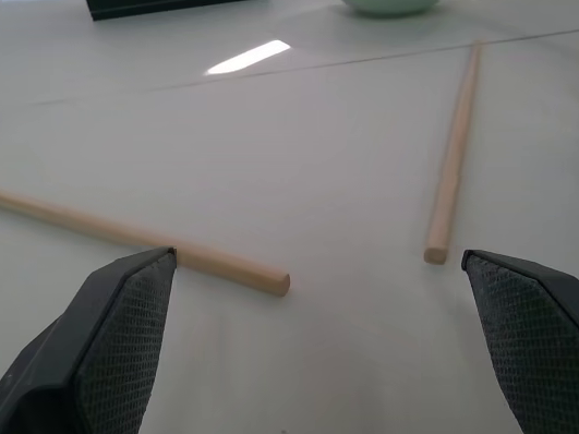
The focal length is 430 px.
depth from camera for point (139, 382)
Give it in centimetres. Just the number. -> 7.4
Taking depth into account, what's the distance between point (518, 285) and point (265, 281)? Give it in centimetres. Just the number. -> 8.4
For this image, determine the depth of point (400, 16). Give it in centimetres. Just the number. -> 38.4
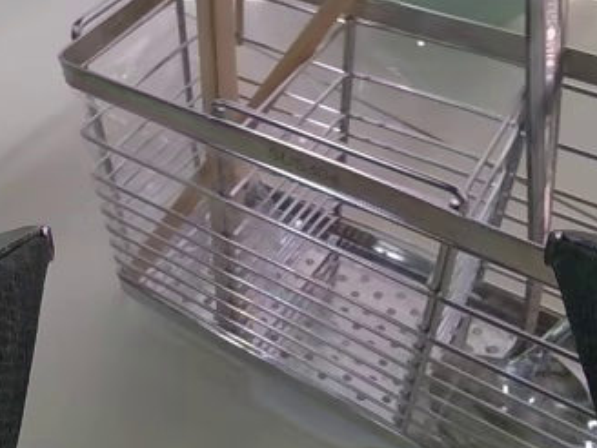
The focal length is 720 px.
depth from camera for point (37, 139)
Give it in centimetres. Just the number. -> 41.0
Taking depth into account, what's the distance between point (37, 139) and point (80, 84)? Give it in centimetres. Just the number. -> 19.8
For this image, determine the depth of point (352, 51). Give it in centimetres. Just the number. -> 26.8
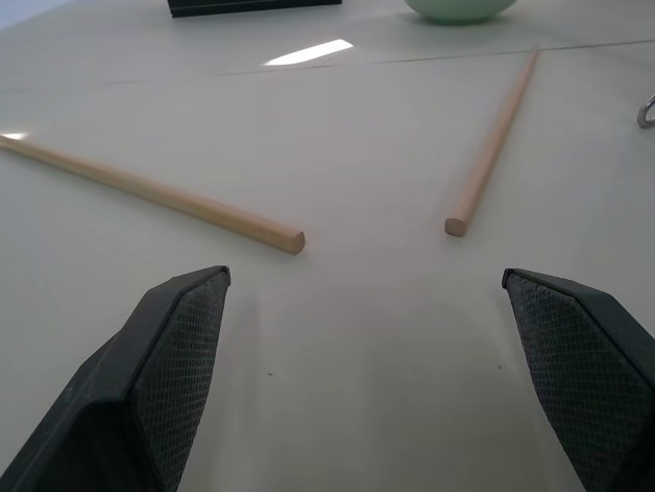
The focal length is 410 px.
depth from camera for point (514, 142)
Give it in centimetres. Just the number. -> 19.0
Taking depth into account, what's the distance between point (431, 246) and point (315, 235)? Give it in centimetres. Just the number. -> 4.1
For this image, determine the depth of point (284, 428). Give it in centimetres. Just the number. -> 9.7
